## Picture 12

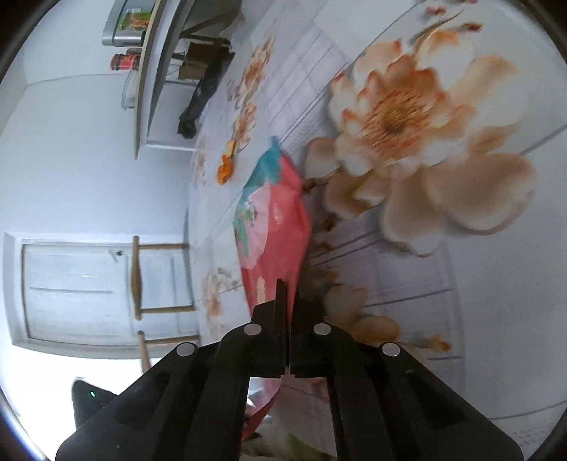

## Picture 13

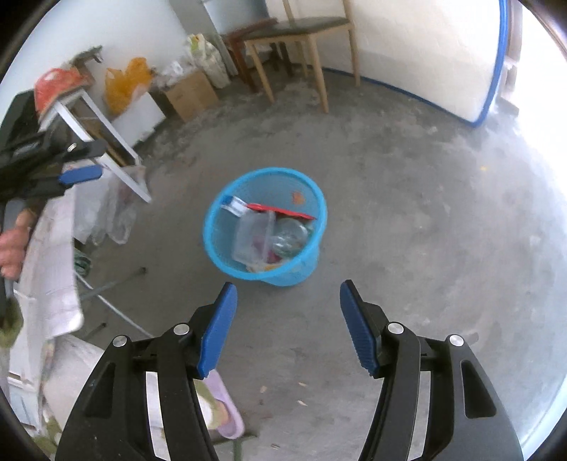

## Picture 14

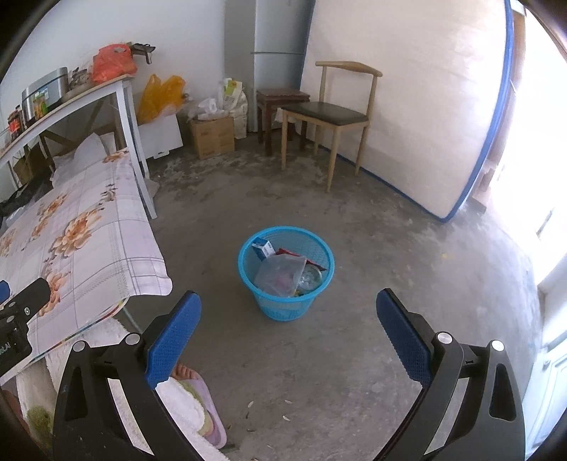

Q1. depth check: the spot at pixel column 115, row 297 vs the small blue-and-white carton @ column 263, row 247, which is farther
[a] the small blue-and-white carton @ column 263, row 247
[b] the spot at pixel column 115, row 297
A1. [a] the small blue-and-white carton @ column 263, row 247

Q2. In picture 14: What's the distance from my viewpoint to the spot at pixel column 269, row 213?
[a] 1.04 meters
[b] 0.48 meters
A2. [a] 1.04 meters

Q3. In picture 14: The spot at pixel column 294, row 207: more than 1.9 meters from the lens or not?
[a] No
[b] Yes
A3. [a] No

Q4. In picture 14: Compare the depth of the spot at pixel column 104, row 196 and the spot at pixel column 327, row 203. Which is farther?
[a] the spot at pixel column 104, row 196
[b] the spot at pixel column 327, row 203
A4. [b] the spot at pixel column 327, row 203

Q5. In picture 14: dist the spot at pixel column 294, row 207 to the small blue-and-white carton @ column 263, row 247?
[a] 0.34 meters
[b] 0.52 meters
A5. [b] 0.52 meters

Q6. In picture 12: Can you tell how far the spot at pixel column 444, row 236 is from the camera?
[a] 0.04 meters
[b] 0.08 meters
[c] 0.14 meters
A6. [b] 0.08 meters

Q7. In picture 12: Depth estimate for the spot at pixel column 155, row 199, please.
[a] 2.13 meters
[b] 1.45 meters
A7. [b] 1.45 meters

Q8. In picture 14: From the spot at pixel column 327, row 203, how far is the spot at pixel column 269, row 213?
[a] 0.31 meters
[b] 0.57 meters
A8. [a] 0.31 meters

